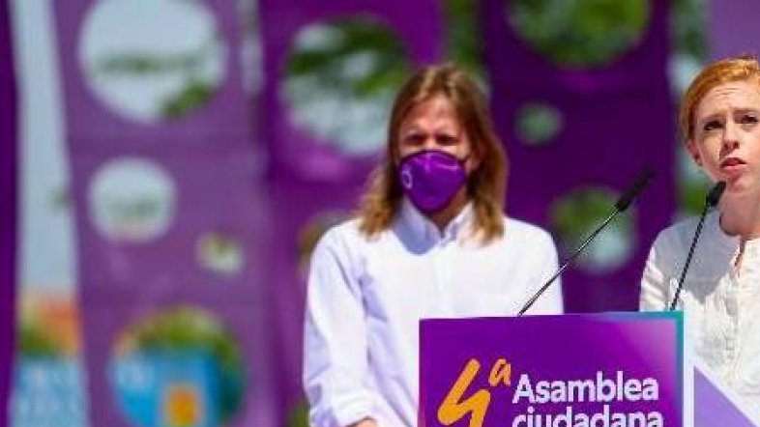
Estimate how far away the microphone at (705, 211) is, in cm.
881.2
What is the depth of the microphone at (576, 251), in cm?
888.3
